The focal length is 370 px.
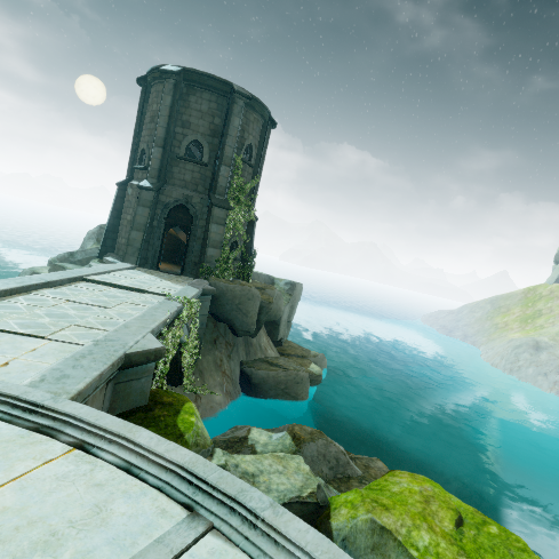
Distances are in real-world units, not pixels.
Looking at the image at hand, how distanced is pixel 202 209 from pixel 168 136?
376 centimetres

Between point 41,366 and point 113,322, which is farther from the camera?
point 113,322

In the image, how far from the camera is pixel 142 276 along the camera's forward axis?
1595cm

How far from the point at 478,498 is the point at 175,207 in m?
28.2

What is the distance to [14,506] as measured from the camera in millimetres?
2958

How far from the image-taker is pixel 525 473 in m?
24.5

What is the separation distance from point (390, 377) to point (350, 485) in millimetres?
36954

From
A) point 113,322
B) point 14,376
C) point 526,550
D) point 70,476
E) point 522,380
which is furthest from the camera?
point 522,380

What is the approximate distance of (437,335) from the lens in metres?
57.5

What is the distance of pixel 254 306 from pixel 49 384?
542 inches

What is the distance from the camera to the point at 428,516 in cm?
665

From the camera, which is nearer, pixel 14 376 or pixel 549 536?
pixel 14 376

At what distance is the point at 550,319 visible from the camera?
47.6 meters

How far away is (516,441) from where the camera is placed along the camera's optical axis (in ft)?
88.9

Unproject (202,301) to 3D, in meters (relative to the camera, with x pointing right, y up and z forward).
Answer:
(-3.20, -0.95, 15.94)

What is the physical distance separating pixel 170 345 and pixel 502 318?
59.3m

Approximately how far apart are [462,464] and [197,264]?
25456 millimetres

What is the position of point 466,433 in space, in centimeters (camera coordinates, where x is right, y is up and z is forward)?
(1601, -1317, 2942)

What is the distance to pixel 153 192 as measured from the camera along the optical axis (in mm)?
18502

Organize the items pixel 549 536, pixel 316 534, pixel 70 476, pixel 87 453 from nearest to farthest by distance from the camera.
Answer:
pixel 316 534 → pixel 70 476 → pixel 87 453 → pixel 549 536

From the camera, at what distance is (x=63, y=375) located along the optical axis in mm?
5041

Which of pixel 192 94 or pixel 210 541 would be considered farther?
pixel 192 94

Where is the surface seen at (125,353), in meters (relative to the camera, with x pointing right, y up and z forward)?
(-2.54, -1.25, 6.32)
